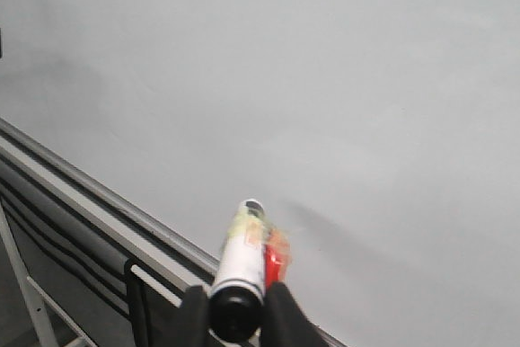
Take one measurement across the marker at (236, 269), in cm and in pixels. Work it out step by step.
Real size ~ 1.3 cm
Endpoints: (220, 267), (264, 273)
Apparent size = sqrt((264 - 220)**2 + (273 - 267)**2) = 44 px
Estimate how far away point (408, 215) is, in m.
0.249
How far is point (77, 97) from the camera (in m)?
0.444
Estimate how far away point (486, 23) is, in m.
0.185
